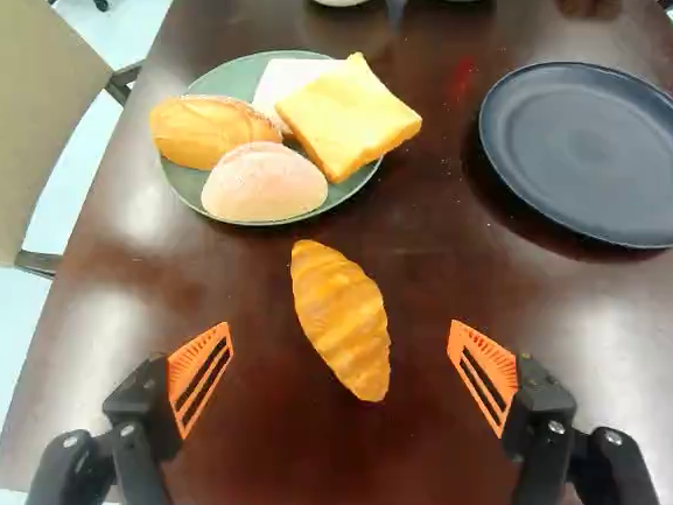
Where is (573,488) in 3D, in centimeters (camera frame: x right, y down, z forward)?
(17.2, 17.1, 18.0)

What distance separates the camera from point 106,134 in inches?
57.12

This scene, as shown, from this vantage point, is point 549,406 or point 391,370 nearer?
point 549,406

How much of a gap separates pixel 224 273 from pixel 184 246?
0.176 feet

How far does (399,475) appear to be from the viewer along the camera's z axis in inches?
7.45

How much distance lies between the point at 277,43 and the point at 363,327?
0.425 meters

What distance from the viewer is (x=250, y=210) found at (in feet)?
0.820

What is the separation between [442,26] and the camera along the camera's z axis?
418 millimetres

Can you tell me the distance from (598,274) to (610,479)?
23.4 cm

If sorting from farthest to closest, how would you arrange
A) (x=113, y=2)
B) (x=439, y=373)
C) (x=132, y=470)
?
(x=113, y=2), (x=439, y=373), (x=132, y=470)

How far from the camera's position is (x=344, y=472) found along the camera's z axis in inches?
7.53

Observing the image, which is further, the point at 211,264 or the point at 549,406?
the point at 211,264

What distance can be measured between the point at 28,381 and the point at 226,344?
0.696 ft

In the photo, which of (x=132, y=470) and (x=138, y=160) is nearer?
(x=132, y=470)

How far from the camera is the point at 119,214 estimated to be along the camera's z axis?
0.984 ft

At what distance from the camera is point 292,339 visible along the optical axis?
0.773 ft

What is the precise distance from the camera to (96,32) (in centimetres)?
188.0

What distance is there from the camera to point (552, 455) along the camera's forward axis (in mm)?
88

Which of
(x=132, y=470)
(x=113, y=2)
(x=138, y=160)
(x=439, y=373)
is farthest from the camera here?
(x=113, y=2)

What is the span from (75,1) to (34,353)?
10.405 feet

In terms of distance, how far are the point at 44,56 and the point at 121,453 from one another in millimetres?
716

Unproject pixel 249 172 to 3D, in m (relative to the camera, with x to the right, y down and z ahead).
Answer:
(-0.072, -0.066, 0.235)

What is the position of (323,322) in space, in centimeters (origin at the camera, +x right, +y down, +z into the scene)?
(-1.0, 5.2, 20.1)
